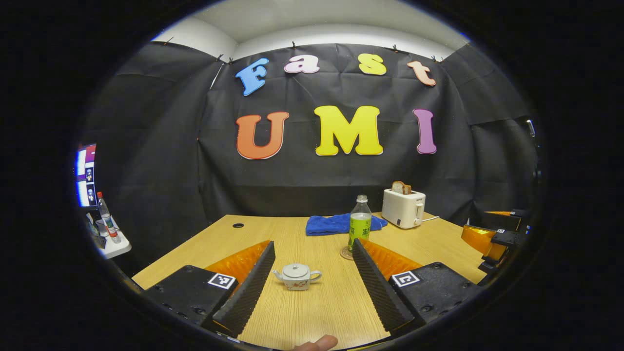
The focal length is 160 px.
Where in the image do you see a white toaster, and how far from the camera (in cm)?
(402, 208), 52.2 cm

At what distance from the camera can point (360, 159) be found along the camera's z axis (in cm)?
72.6

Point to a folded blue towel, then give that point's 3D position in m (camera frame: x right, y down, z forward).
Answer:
[337,224], at (0.105, 0.206, 0.597)

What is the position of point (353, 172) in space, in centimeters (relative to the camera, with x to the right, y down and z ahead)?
(20.3, -3.4, 72.8)

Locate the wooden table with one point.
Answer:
(302, 312)

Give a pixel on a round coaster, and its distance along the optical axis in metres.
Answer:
(347, 253), 0.400 metres

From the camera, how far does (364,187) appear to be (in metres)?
0.72

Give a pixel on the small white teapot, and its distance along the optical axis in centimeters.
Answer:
(296, 277), 24.0 centimeters

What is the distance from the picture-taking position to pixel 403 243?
416mm

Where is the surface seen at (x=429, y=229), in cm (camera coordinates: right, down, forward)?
(48.6, 23.5, 47.2)

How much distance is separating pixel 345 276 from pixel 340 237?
233mm

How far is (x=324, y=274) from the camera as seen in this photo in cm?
31.4

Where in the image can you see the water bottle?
(359, 223)

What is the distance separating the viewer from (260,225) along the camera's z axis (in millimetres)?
636

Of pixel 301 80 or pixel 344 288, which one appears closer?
pixel 344 288

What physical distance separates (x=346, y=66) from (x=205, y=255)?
126.8 cm

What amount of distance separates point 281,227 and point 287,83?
0.91 m

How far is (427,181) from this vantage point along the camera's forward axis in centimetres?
66.9

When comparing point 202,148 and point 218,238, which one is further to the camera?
point 202,148

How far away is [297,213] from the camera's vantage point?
75.8 centimetres

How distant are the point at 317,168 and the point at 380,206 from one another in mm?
392

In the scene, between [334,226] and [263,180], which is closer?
[334,226]

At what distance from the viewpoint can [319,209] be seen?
0.75 m
